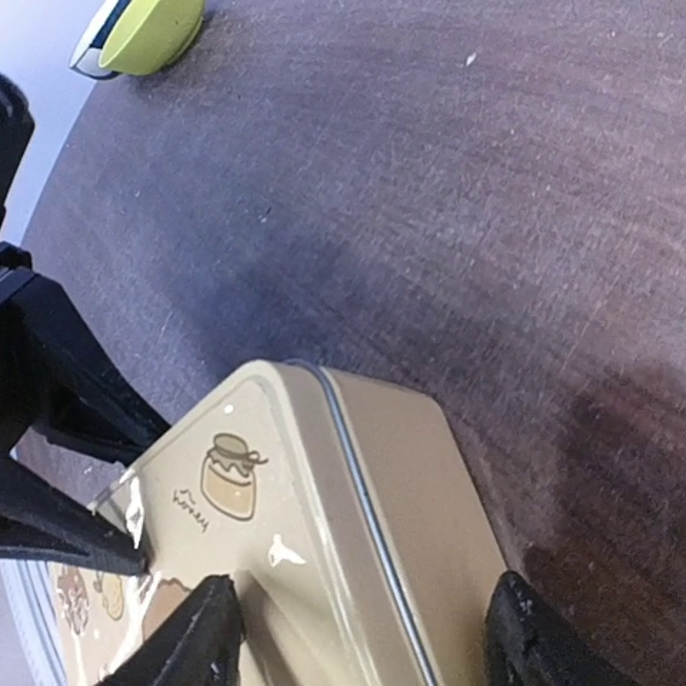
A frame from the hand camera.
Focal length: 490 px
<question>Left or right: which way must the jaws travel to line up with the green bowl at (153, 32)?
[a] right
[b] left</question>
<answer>[b]</answer>
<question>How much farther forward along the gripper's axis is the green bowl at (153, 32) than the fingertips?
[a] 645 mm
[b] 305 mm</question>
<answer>[b]</answer>
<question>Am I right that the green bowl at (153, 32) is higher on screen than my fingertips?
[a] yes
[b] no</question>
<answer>[a]</answer>
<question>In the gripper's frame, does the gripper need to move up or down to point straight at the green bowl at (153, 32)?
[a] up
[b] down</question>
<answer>[a]</answer>
